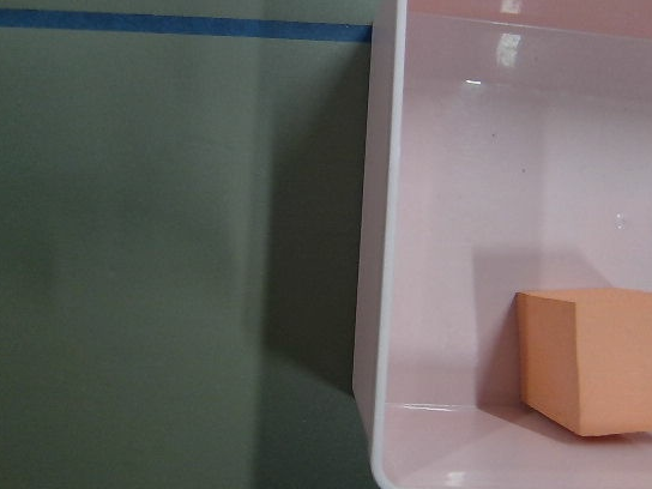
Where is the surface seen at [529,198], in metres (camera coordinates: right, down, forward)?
(0.117, -0.027, 0.323)

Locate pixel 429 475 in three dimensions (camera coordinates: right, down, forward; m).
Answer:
(0.042, 0.093, 0.225)

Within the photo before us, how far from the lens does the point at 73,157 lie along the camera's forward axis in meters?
0.296

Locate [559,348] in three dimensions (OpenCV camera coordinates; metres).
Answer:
(0.116, 0.052, 0.279)

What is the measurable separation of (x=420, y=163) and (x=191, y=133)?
0.420 feet

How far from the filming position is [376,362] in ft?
0.689

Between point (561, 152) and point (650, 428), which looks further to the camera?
point (561, 152)

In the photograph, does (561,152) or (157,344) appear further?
(561,152)

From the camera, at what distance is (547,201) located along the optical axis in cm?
32.4

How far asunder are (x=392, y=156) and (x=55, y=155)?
7.44 inches

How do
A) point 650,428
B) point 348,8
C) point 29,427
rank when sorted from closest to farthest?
point 650,428 → point 29,427 → point 348,8

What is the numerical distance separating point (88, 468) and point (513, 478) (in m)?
0.212

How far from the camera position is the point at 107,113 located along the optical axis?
298 mm

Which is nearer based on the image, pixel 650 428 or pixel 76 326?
pixel 650 428

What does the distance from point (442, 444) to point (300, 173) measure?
6.17 inches

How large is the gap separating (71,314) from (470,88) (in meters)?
0.253

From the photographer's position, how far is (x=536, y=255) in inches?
12.67

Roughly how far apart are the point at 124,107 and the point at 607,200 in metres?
0.279

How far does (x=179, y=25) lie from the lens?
0.304 metres

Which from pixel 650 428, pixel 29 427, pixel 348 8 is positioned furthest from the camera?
pixel 348 8

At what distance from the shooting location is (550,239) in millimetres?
323

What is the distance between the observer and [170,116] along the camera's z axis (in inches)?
11.90

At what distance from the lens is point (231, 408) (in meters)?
0.301
